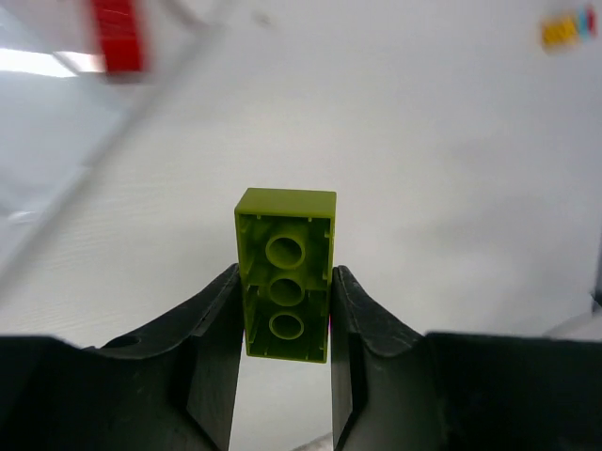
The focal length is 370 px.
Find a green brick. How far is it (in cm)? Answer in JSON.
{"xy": [285, 225], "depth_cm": 12.2}
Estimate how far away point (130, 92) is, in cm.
26.8
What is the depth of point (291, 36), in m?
0.319
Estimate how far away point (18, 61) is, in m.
0.235
